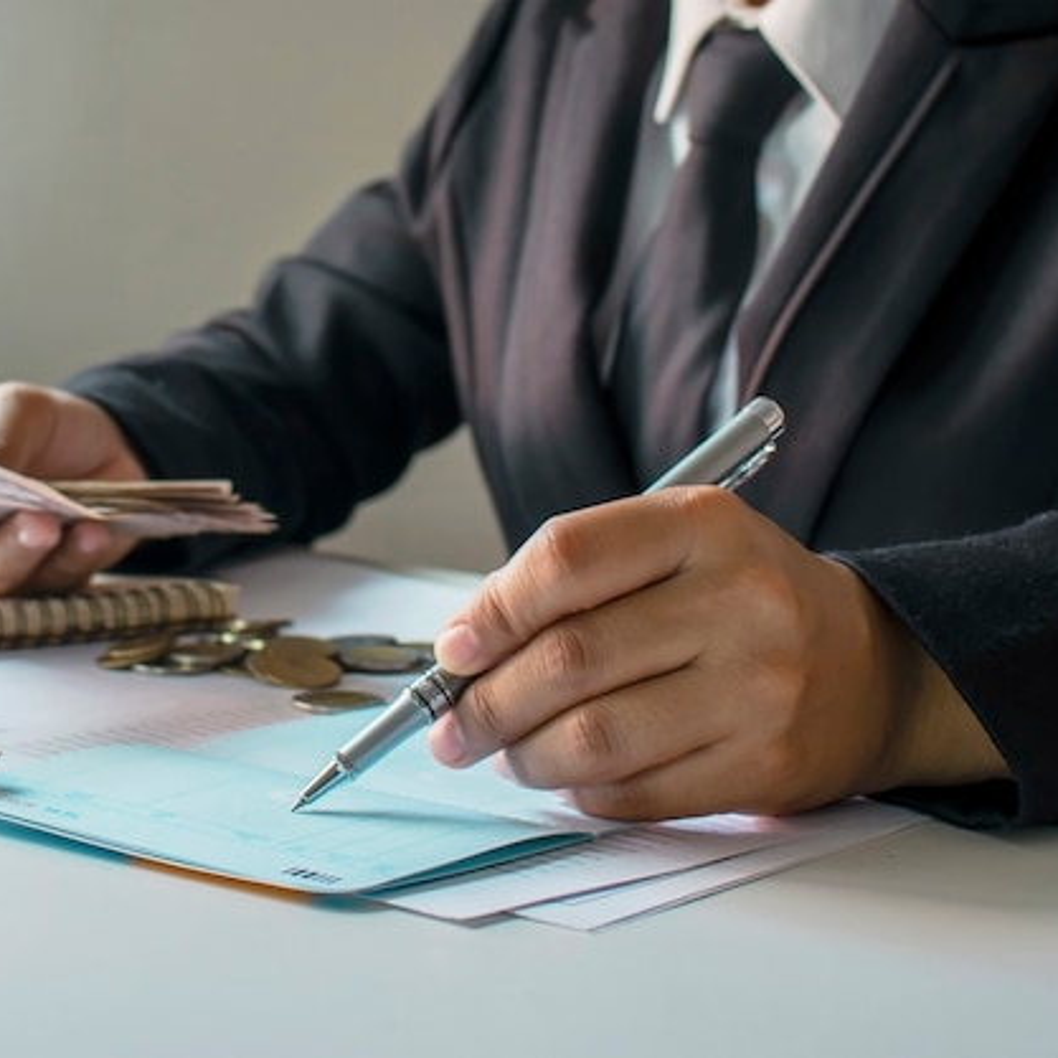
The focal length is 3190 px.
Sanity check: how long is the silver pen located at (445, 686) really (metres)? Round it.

0.14

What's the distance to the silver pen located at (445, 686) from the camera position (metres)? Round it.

0.66

